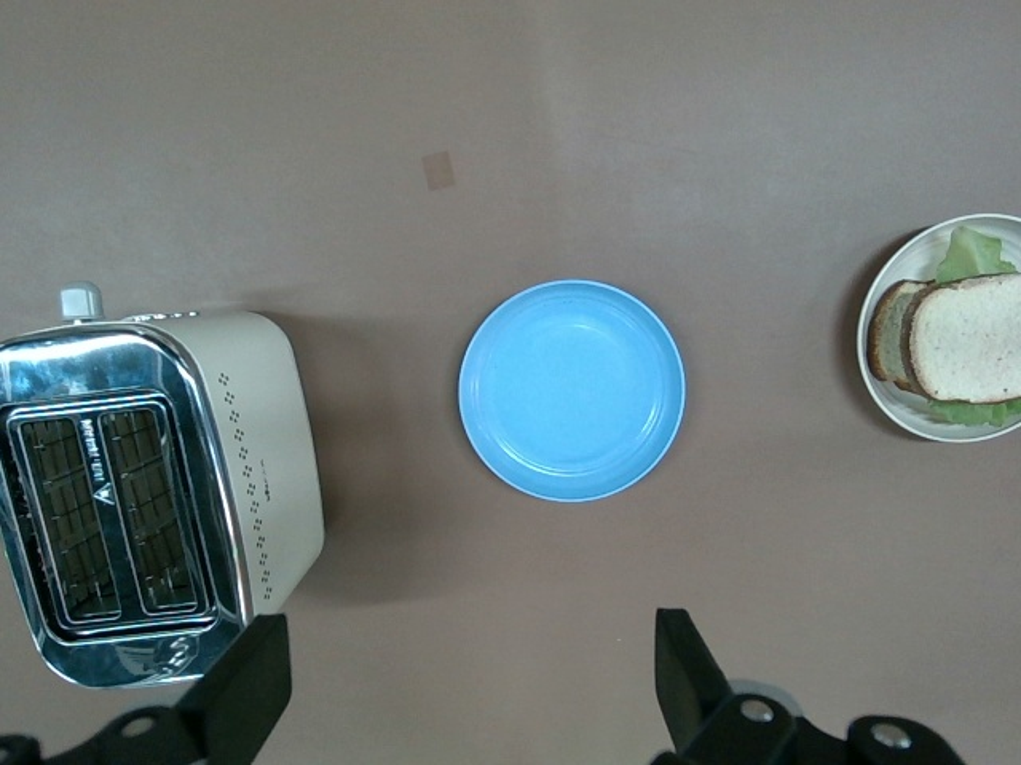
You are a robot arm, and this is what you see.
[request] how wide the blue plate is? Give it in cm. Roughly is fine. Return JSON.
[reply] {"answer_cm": 20}
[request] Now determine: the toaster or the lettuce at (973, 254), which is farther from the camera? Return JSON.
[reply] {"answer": "lettuce"}
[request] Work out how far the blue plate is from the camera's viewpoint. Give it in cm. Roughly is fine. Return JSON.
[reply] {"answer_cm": 55}
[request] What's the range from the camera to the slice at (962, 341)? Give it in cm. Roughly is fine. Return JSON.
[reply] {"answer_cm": 52}
